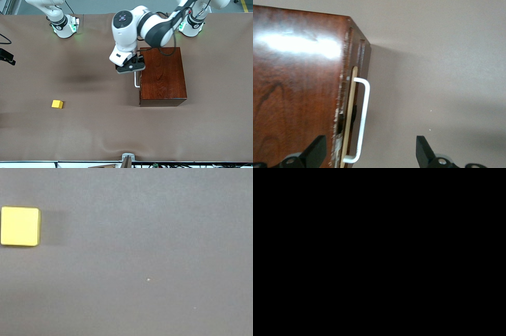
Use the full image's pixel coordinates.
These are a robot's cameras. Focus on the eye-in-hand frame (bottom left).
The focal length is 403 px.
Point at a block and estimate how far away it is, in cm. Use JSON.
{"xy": [20, 226], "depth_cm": 52.8}
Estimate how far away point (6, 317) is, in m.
0.603
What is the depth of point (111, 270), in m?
0.591
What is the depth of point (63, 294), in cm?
59.7
